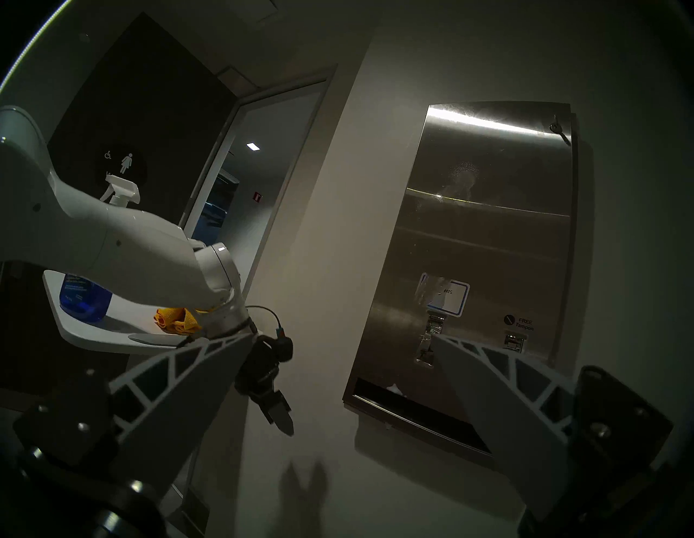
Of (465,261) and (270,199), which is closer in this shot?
(465,261)

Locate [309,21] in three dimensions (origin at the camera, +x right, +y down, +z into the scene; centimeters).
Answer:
(-19.9, -147.7, 136.1)

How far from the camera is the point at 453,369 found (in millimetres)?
93

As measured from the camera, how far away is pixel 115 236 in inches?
10.06

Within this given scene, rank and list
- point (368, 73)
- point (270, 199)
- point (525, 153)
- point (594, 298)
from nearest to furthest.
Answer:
point (594, 298) → point (525, 153) → point (368, 73) → point (270, 199)

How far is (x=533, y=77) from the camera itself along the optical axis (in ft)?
1.685

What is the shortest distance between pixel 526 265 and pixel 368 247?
0.314 meters

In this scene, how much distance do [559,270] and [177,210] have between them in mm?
1963

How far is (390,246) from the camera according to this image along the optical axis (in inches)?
20.58

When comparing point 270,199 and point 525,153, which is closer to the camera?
point 525,153

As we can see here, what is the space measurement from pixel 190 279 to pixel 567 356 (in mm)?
579

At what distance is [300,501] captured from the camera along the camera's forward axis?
49.4cm

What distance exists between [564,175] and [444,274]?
0.272 m

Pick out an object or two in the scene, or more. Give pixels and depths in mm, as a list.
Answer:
- mustard-yellow cloth (176, 319): 572 mm
- white table (93, 332): 374 mm
- blue spray bottle (84, 300): 391 mm

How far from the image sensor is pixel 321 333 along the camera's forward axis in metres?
0.596

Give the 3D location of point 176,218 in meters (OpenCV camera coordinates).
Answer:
(-1.106, -0.323, 1.668)

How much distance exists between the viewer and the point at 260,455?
0.578m

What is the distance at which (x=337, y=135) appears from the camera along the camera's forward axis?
769 mm
